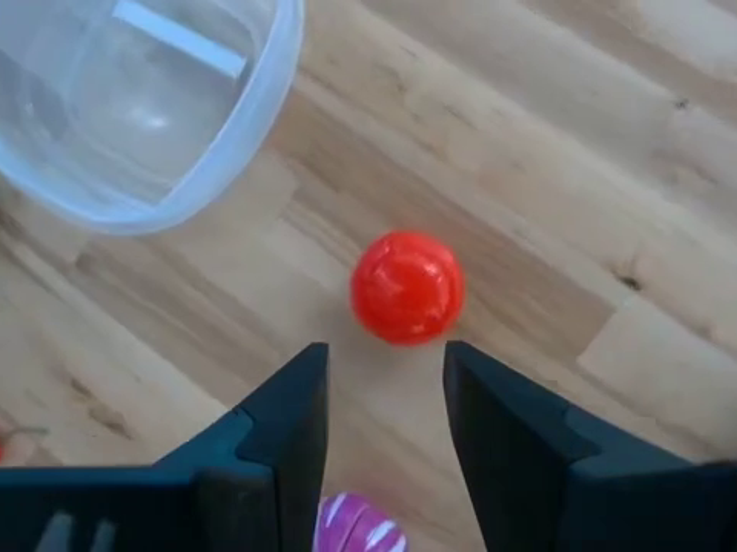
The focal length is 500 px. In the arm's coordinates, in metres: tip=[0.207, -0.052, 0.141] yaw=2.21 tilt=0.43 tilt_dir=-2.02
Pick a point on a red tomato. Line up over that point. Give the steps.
Red tomato: pixel (406, 287)
Going straight down, the gripper lands at: (422, 326)
Offset right in the image ≈ -0.007 m
Offset up in the image ≈ 0.018 m
Image right, in the arm's axes = (cos(yaw), sin(yaw)) = (cos(2.21), sin(2.21)) = (-0.597, 0.803)
Image up, in the arm's axes = (-sin(yaw), cos(yaw)) = (-0.803, -0.597)
Move = offset right · image right + offset up · image up = -0.007 · (-0.597, 0.803) + 0.018 · (-0.803, -0.597) = (-0.010, -0.016) m
New position = tip + move = (0.207, -0.052) + (-0.010, -0.016) = (0.197, -0.068) m
Length of the move = √((-0.010)² + (-0.016)²) = 0.019 m
Lined up before moving (within 0.02 m)? 0.019 < 0.02, so yes
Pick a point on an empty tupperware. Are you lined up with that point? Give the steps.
Empty tupperware: pixel (115, 94)
Going straight down, the gripper lands at: (422, 326)
Offset right in the image ≈ -0.179 m
Offset up in the image ≈ 0.129 m
Image right, in the arm's axes = (cos(yaw), sin(yaw)) = (cos(2.21), sin(2.21)) = (-0.597, 0.803)
Image up, in the arm's axes = (-sin(yaw), cos(yaw)) = (-0.803, -0.597)
Move = offset right · image right + offset up · image up = -0.179 · (-0.597, 0.803) + 0.129 · (-0.803, -0.597) = (0.003, -0.221) m
New position = tip + move = (0.207, -0.052) + (0.003, -0.221) = (0.210, -0.273) m
Length of the move = √(0.003² + (-0.221)²) = 0.221 m
Lined up (within 0.02 m)? 0.221 ≥ 0.02, so no
